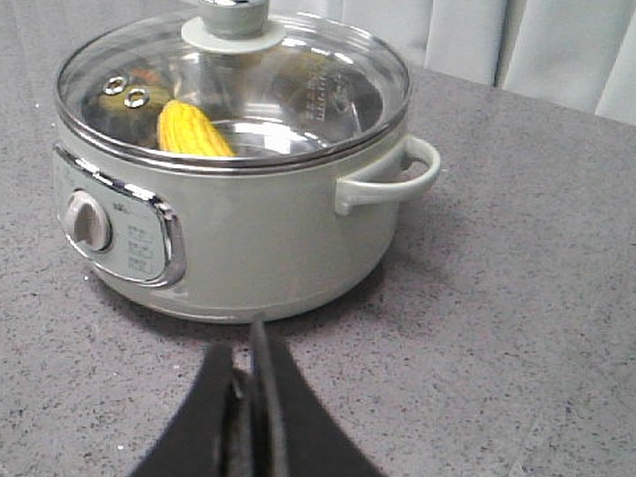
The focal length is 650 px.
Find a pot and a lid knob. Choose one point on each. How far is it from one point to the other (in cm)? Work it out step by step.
Pot: at (268, 231), depth ≈ 37.3 cm
Lid knob: at (235, 3), depth ≈ 39.9 cm
Gap across the image ≈ 14.0 cm
Depth gap = 39.9 − 37.3 = 2.6 cm
Total distance = √(gap across the image² + depth gap²) = √(14.0² + 2.6²) = 14.2 cm
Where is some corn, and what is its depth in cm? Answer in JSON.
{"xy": [184, 129], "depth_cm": 47.8}
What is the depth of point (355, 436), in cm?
37.4
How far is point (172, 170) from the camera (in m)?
0.354
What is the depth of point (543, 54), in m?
0.692
